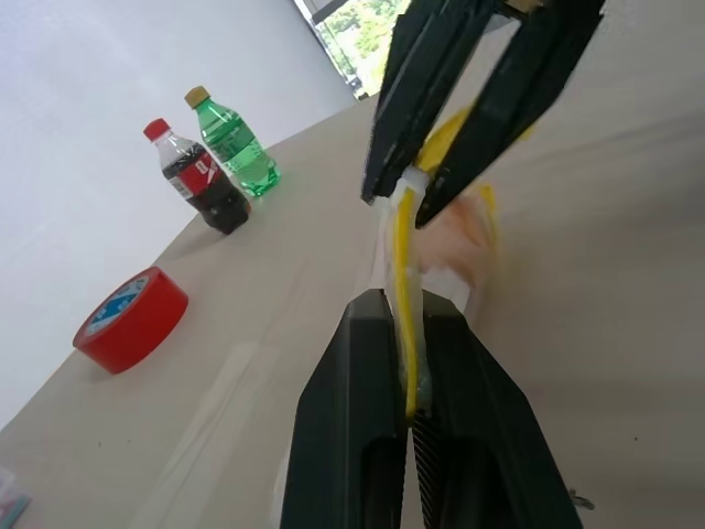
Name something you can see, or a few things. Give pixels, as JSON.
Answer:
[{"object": "clear plastic bag", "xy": [463, 248]}]

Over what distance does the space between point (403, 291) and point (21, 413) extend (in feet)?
2.06

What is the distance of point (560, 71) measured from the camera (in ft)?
0.29

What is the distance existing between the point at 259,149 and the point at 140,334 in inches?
11.52

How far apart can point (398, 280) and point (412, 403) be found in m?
0.02

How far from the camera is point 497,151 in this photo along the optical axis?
87 millimetres

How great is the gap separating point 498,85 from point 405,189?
30mm

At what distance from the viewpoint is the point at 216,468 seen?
0.24 metres

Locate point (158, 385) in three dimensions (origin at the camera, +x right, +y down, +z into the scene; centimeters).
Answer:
(-16.6, 10.0, 36.5)

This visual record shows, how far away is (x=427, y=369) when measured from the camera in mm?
67

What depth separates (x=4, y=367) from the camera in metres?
0.64

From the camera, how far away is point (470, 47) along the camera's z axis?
0.09 m

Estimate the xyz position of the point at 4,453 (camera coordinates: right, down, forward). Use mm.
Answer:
(-367, 197, 449)

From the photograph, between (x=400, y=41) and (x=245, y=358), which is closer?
(x=400, y=41)

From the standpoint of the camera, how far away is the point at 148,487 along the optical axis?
0.26 meters

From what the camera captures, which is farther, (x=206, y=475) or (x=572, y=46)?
(x=206, y=475)

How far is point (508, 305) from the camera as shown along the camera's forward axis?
0.655ft

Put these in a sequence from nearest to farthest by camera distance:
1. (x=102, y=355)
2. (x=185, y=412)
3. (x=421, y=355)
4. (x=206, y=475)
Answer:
(x=421, y=355)
(x=206, y=475)
(x=185, y=412)
(x=102, y=355)
